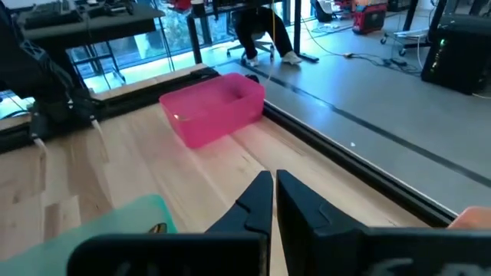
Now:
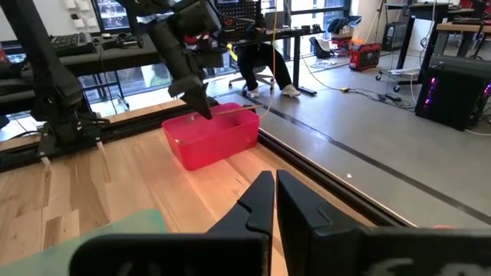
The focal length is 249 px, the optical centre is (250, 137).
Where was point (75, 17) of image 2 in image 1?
out of view
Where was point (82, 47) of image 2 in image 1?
[66, 16]
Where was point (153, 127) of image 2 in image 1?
[150, 102]
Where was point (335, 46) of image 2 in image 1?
[337, 8]
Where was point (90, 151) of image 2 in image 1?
[86, 130]
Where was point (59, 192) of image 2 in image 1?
[56, 176]
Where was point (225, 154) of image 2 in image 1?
[230, 129]
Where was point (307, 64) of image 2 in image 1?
[308, 29]
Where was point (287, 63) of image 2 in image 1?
[287, 28]
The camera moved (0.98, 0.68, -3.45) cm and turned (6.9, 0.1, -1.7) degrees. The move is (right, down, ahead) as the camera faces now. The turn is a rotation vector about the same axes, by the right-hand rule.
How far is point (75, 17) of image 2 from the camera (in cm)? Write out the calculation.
Match in image 1: out of view, so can't triangulate
Depth by eye: about 247.0 cm
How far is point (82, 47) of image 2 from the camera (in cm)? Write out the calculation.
Match in image 1: (66, 16)
Lens distortion: small
Corrected for the turn = (66, 16) rotated by (-6.9, -0.1, 1.7) degrees = (78, 46)
Shift in x = 78 - 82 = -4 px, too small to triangulate
Depth by eye: about 88.0 cm
